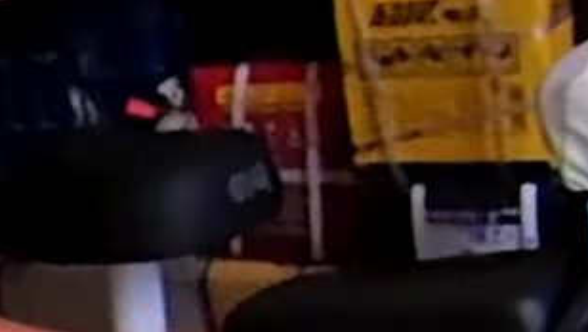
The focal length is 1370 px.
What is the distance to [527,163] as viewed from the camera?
4.163ft

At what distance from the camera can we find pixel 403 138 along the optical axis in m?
1.311

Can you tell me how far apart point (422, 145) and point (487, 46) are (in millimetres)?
114

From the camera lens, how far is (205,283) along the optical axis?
150.8 cm

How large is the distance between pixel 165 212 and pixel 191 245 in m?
0.036

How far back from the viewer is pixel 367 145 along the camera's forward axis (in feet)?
4.419

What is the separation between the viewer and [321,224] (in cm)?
144.4

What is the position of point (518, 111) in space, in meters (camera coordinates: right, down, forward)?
(0.208, -0.051, 1.282)

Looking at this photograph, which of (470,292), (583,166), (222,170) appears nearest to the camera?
(583,166)

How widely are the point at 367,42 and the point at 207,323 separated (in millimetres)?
409

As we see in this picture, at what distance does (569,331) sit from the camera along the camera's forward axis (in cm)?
103.5

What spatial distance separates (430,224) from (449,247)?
0.029 m

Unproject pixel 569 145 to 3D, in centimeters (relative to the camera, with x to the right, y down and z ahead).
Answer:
(18.5, -1.4, 92.9)

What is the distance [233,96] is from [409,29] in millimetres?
258

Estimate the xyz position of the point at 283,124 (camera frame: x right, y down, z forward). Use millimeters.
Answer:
(-11, -43, 1442)

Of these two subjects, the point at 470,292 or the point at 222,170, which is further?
the point at 222,170

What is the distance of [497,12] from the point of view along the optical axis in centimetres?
127.0

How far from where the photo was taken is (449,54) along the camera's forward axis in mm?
1287

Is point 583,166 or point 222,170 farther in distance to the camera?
point 222,170

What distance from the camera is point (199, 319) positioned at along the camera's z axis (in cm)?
151.5

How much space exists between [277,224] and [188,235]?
0.296m

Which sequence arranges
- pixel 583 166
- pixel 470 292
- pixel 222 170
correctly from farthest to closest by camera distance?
pixel 222 170 > pixel 470 292 > pixel 583 166

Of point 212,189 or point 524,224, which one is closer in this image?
point 212,189
